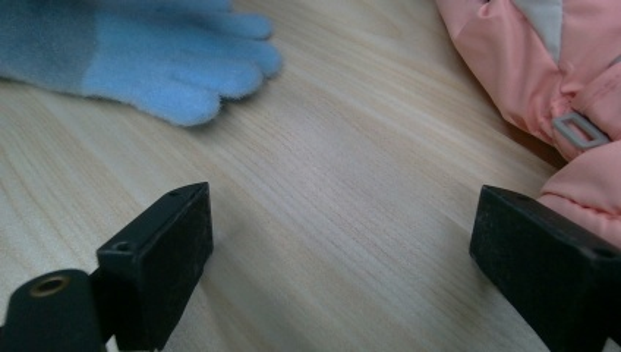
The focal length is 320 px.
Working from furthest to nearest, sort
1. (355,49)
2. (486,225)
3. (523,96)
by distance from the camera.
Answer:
(355,49) > (523,96) > (486,225)

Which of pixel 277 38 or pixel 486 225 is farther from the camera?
pixel 277 38

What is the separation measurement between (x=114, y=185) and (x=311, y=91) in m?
0.083

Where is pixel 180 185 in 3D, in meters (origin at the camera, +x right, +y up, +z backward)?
(-0.046, -0.003, -0.113)

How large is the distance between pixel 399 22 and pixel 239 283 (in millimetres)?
138

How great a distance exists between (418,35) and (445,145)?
6.2 cm

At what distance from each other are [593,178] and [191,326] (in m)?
0.114

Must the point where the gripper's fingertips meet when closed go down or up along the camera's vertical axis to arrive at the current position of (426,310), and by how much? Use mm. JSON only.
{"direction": "down", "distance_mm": 31}

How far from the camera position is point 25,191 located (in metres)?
0.113

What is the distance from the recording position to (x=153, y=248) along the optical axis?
6.0cm

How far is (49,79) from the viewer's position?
0.124m

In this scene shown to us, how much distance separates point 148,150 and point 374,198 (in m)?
0.086

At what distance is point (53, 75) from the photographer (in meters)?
0.124

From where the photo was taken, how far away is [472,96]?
131 mm

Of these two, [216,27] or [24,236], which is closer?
[24,236]

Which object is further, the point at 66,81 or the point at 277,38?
the point at 277,38

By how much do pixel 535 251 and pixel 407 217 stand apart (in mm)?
43

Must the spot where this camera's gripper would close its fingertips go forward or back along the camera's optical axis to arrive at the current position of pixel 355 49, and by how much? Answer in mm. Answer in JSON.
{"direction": "forward", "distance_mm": 33}

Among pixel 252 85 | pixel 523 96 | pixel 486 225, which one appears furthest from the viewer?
pixel 252 85

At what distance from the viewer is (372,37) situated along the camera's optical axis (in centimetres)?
14.9

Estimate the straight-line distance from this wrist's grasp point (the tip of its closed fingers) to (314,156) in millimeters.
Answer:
18

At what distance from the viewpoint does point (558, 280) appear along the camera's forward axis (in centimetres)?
6.1

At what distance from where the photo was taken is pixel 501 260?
77mm

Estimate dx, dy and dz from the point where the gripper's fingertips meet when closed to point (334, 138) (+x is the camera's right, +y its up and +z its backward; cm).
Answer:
(0.1, 2.3, -0.9)

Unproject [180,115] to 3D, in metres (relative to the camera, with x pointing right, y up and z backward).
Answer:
(-0.045, 0.022, -0.111)

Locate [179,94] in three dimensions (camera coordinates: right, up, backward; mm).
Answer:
(-47, 30, -115)

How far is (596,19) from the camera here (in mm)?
86
